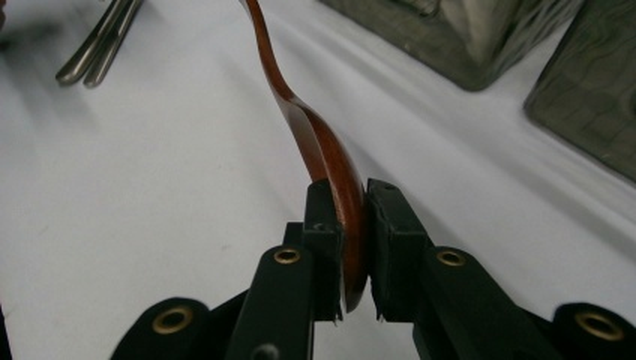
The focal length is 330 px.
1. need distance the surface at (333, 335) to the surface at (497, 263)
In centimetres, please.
approx. 7.5 cm
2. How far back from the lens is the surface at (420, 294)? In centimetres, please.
approx. 7.1 cm
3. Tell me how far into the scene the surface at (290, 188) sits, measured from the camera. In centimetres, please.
approx. 16.9 cm
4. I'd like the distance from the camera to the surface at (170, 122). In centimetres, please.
approx. 20.8 cm
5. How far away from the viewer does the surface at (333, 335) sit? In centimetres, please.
approx. 13.3 cm
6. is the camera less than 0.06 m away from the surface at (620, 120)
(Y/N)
N
